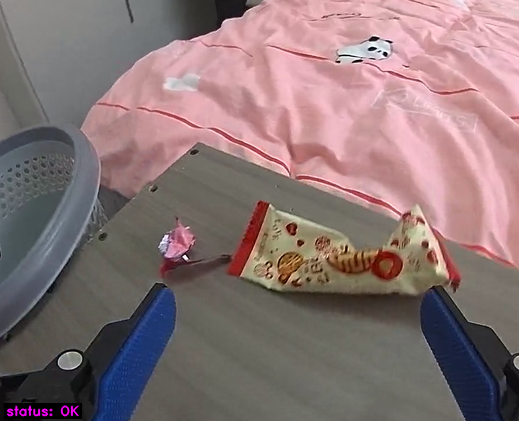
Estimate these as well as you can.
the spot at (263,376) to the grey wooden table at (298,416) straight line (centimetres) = 3
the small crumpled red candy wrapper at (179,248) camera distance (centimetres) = 21
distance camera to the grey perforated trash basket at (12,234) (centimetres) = 40
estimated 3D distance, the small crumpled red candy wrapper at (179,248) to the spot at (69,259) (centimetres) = 10
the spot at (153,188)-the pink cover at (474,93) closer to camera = spot at (153,188)
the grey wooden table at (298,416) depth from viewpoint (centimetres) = 15
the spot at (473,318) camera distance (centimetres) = 17
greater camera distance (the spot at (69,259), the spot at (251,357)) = spot at (69,259)
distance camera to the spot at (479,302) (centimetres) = 17
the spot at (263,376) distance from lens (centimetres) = 17
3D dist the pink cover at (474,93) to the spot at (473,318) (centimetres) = 37
